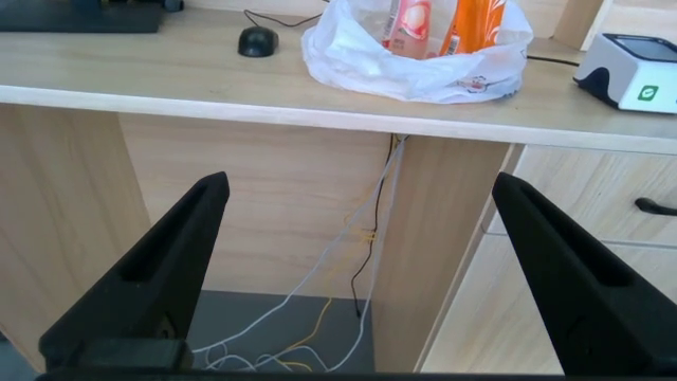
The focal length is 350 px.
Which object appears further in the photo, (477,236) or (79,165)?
(79,165)

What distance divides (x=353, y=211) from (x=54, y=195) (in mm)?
727

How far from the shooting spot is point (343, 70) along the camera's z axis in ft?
1.27

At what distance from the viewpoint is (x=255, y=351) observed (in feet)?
3.79

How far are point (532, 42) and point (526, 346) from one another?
0.62m

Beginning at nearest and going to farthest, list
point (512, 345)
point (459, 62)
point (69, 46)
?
1. point (459, 62)
2. point (69, 46)
3. point (512, 345)

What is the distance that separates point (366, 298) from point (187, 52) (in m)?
1.04

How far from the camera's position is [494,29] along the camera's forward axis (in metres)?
0.44

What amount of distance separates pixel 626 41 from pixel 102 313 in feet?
2.06

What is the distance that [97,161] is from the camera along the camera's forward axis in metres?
0.83

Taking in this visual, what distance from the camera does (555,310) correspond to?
0.10m

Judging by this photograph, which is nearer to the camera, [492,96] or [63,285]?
[492,96]

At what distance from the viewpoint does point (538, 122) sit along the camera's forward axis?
0.39 metres

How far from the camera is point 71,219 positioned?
785mm

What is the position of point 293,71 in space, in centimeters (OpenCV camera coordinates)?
(-6.4, -17.0, 46.0)

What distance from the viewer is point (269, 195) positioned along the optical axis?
1.04 metres

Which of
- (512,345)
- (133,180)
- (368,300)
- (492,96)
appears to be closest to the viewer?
(492,96)

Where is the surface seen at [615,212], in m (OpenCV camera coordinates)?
(0.353, 0.015, 0.452)

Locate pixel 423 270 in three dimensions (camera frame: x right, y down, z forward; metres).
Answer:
(0.163, 0.140, 0.697)

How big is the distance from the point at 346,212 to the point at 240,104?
730 mm

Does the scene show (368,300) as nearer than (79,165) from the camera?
No

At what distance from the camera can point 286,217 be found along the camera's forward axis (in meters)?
1.09

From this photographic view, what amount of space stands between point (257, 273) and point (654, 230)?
110.0 cm
